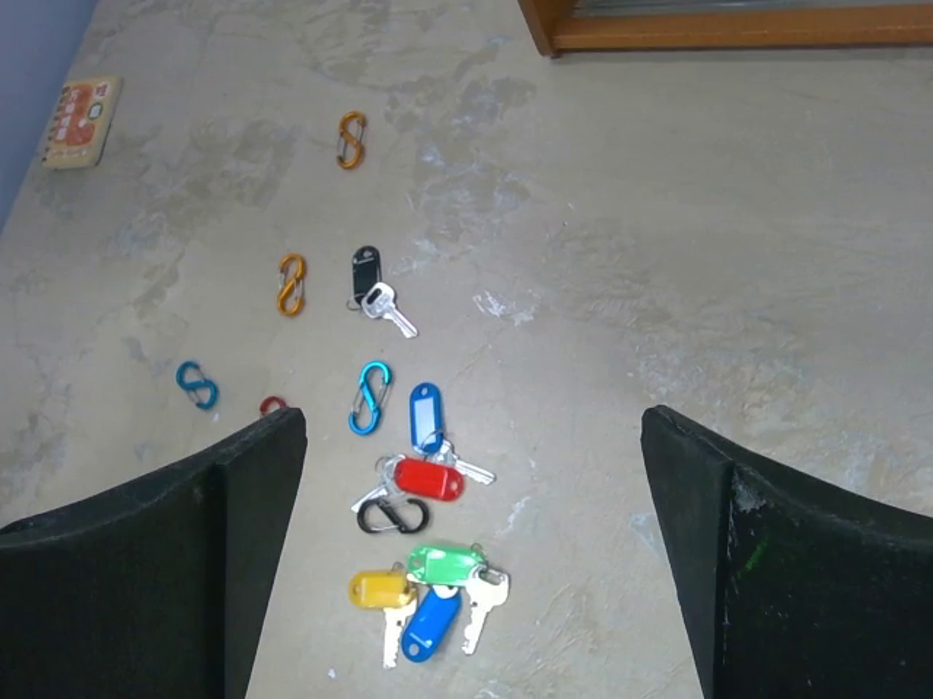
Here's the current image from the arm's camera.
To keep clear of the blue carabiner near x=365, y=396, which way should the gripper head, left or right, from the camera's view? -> Right.
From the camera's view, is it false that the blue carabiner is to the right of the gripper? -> Yes.
